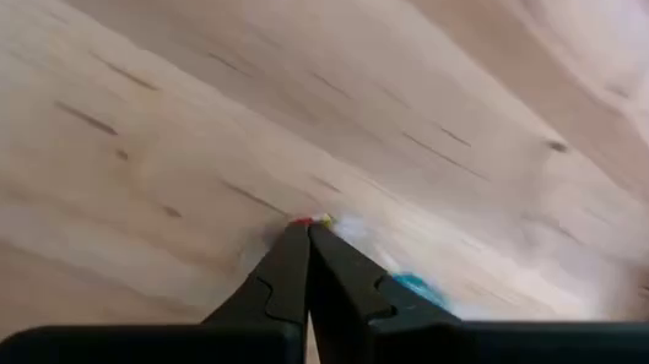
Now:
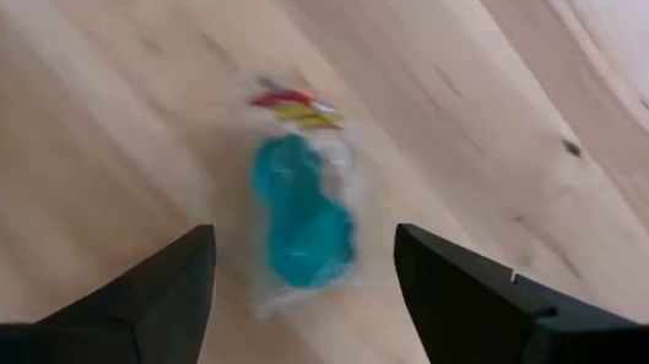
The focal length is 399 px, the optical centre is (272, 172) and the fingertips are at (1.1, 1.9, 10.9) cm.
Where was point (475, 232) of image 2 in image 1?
[489, 239]
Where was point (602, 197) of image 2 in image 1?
[588, 177]
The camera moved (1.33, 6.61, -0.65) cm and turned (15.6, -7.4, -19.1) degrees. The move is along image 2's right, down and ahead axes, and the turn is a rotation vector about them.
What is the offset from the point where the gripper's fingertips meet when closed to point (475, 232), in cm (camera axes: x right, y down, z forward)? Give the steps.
Same point in image 1: (489, 239)
Lens distortion: small
With the camera's turn undone = (489, 239) rotated by (-15.6, 7.4, 19.1) degrees = (530, 464)
Disparity in y = 464 - 232 = 232 px
Pixels from centre = 464 - 172 = 292 px
Depth = (focal length × move down - pixels from centre × move ahead) / disparity = (399 × 6.61 - 292 × (-0.65)) / 232 = (2637.39 - (-189.8)) / 232 = 2827.19 / 232 = 12.2 cm
Right of the camera = (x - centre x) × depth / focal length = (475 - 272) × 12.2 / 399 = 6.2 cm
Down from the camera = (y - centre y) × depth / focal length = (232 - 172) × 12.2 / 399 = 1.8 cm
Offset = (right, down, depth) - fingertips = (6.2, 1.8, 12.2) - (1.1, 1.9, 10.9) = (5.1, -0.1, 1.3) cm
Is that point where the fingertips would close? no
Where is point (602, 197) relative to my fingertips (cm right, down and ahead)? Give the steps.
Same point in image 1: (588, 177)
Lens distortion: small
With the camera's turn undone = (588, 177) rotated by (-15.6, 7.4, 19.1) degrees = (671, 434)
Disparity in y = 434 - 197 = 237 px
Pixels from centre = 434 - 172 = 262 px
Depth = (focal length × move down - pixels from centre × move ahead) / disparity = (399 × 6.61 - 262 × (-0.65)) / 237 = (2637.39 - (-170.3)) / 237 = 2807.69 / 237 = 11.8 cm
Right of the camera ≈ 9.9 cm
Down from the camera ≈ 0.8 cm
Offset = (right, down, depth) - fingertips = (9.9, 0.8, 11.8) - (1.1, 1.9, 10.9) = (8.8, -1.1, 0.9) cm
Is that point where the fingertips would close? no
